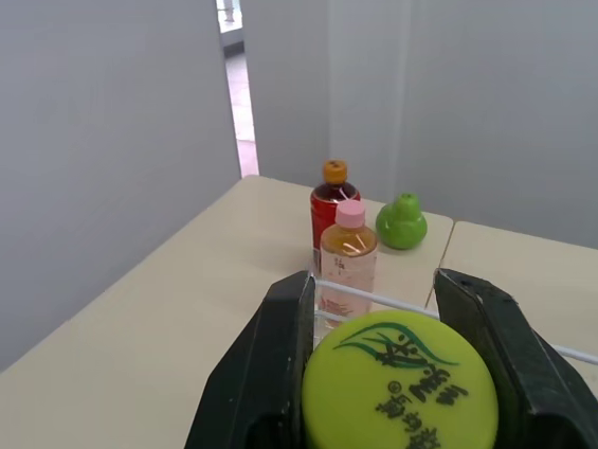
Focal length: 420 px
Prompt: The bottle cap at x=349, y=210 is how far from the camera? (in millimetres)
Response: 416 mm

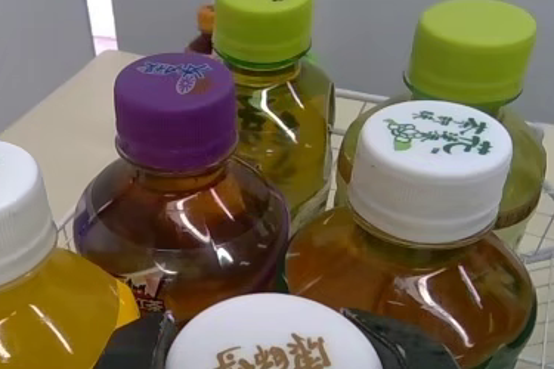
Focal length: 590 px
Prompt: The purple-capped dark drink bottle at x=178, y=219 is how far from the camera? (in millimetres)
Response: 157 mm

